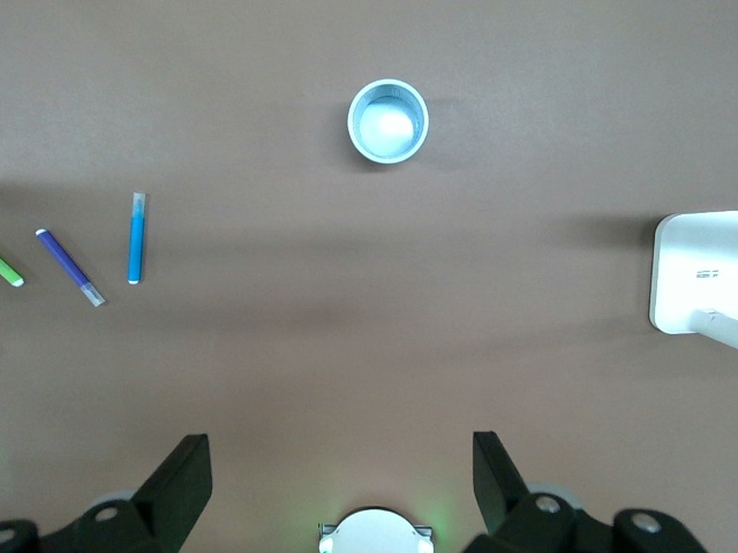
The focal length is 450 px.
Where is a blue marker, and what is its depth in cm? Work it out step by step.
Position in the image: (140, 198)
Opposite edges: (134, 284), (139, 193)
Size in the image = √((139 − 134)² + (284 − 193)²) = 91 px
True size ≈ 13.1 cm
Distance = focal length × true size ÷ size in the image = 450 × 13.1 ÷ 91 = 64.8 cm
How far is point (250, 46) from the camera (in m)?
0.57
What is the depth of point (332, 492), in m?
0.72
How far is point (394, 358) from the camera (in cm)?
66.5
